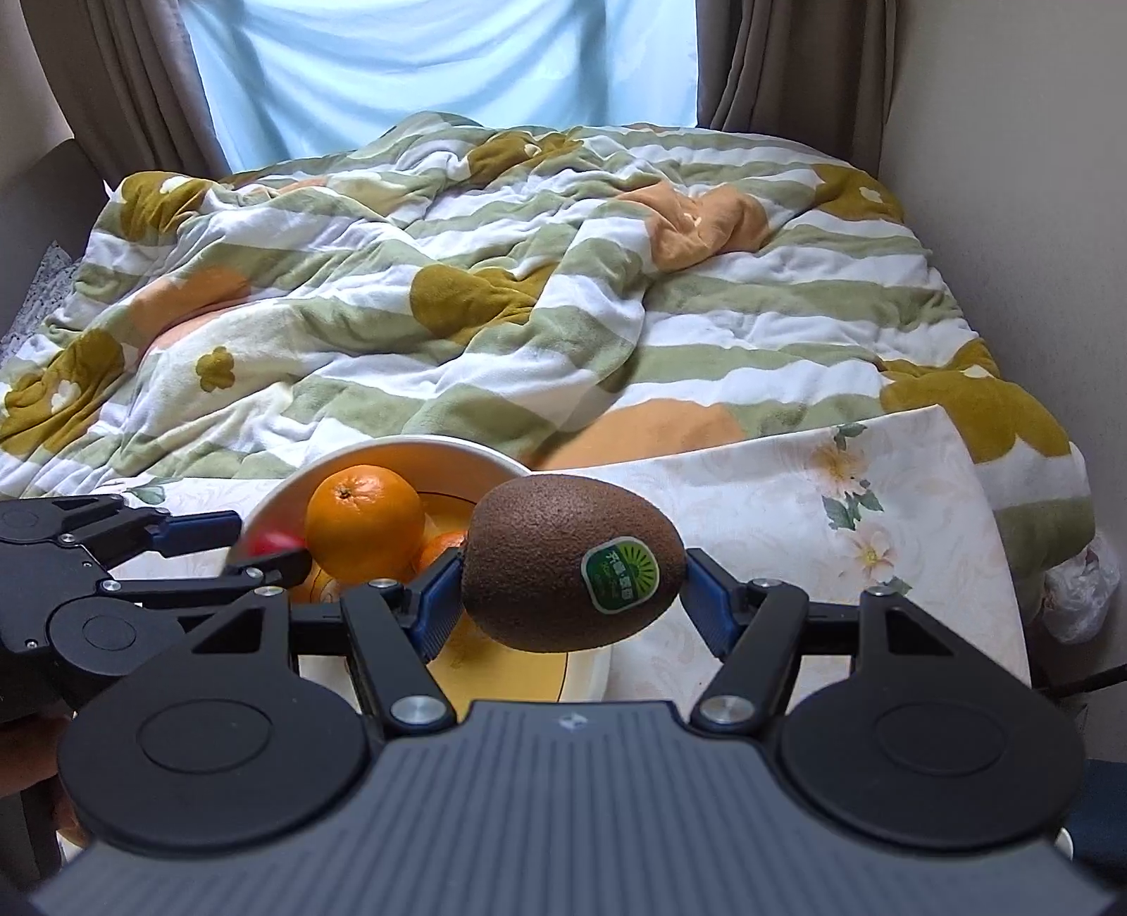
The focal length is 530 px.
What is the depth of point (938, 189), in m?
0.746
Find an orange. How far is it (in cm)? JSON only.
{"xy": [365, 516], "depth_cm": 21.2}
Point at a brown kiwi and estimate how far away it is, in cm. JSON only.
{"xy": [569, 564], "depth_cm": 11.4}
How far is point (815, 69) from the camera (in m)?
0.874
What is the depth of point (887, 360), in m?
0.541
